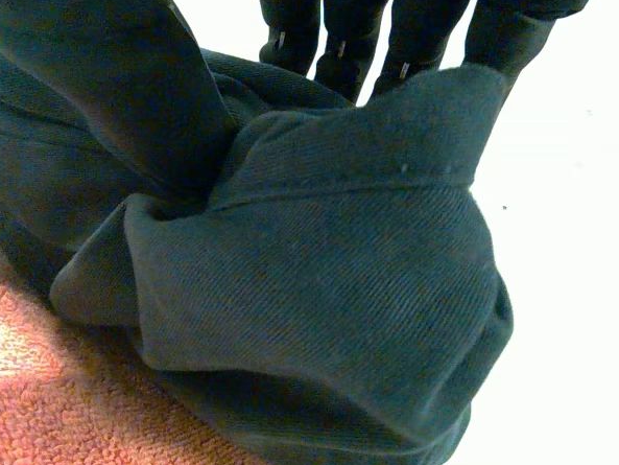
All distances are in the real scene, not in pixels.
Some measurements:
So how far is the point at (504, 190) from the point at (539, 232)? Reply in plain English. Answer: Best guess: 65 millimeters.
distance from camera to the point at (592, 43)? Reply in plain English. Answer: Depth: 546 millimeters.
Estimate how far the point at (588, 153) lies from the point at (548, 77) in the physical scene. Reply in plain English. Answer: Roughly 113 millimeters.
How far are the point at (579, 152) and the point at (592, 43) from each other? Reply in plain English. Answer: It's about 156 millimeters.
